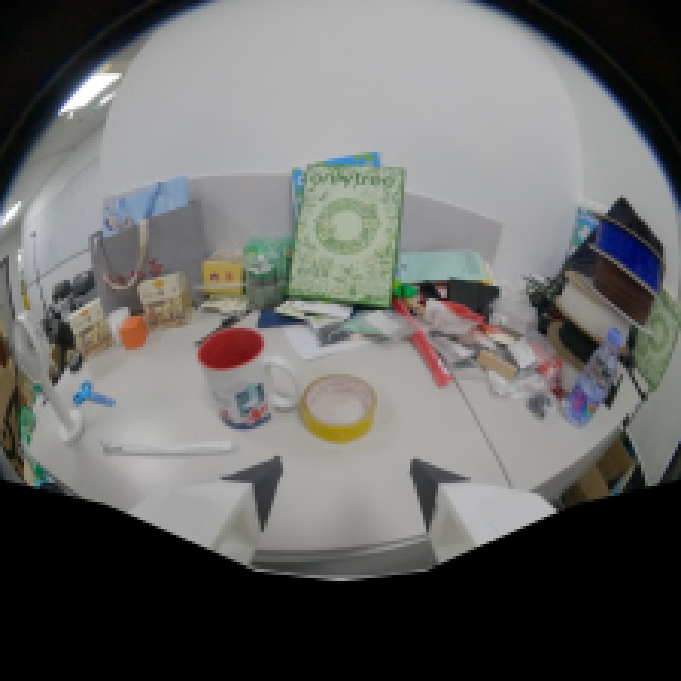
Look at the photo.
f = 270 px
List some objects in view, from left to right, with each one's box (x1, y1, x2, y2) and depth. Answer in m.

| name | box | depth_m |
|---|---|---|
| gray paper bag | [88, 201, 207, 316] | 0.451 |
| yellow box | [137, 271, 192, 331] | 0.449 |
| white mug | [198, 328, 301, 429] | 0.324 |
| yellow box | [201, 261, 243, 295] | 0.533 |
| green book | [289, 164, 407, 307] | 0.483 |
| yellow tape roll | [301, 374, 377, 444] | 0.328 |

